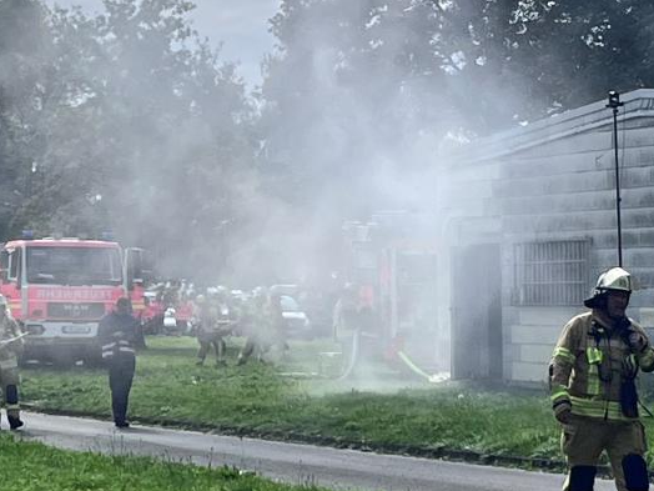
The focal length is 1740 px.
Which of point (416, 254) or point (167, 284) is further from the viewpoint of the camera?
point (167, 284)

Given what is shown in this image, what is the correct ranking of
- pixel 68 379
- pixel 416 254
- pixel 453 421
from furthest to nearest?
1. pixel 416 254
2. pixel 68 379
3. pixel 453 421

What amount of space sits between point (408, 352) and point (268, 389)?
859 cm

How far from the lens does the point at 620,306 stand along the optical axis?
1147 centimetres

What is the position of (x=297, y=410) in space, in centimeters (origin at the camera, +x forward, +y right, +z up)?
(2350, -40, -221)

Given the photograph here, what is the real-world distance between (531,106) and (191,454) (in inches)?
1002

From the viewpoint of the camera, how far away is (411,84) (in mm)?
47217

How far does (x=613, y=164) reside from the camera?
25.2m

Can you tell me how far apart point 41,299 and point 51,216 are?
23.0 metres

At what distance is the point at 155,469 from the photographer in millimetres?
15289

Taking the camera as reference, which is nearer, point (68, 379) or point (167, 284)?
point (68, 379)

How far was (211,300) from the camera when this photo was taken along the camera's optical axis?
3739cm

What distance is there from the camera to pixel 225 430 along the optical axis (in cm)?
2267

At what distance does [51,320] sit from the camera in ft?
122

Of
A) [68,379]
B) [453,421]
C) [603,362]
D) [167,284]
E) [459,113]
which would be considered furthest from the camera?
[167,284]

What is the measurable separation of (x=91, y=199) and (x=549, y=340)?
1435 inches

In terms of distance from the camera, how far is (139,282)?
139 ft

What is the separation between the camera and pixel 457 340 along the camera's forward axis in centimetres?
2912

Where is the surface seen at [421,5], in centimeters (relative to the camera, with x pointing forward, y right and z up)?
(4697, 256, 650)

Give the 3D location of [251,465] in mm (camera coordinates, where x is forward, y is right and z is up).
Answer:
(17576, -761, -2207)

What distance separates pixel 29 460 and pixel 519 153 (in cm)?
1282

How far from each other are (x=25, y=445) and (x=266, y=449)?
10.2ft

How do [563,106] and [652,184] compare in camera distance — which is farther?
[563,106]
